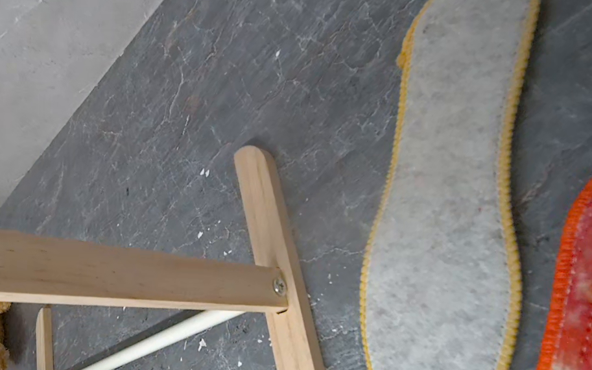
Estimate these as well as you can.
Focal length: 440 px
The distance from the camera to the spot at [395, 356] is twenty-five centimetres.
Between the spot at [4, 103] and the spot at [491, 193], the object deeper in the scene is the spot at [4, 103].
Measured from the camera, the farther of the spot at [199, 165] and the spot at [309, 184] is the spot at [199, 165].
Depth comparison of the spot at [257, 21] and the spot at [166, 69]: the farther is the spot at [166, 69].
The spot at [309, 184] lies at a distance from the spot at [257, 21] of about fifteen centimetres.
